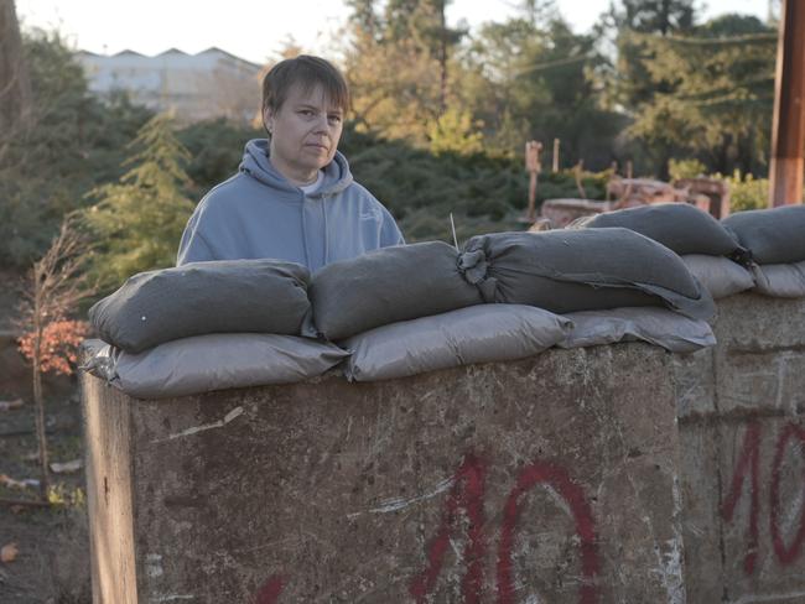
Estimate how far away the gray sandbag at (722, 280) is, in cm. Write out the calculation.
Endpoints: (682, 257), (754, 286)
Physical size ≈ 26.0 cm
Apparent size = √((754 - 682)² + (286 - 257)²) = 78 px
Focal length ≈ 1180 px
Distance = focal length × physical size / apparent size = 1180 × 26.0 / 78 = 393.3 cm
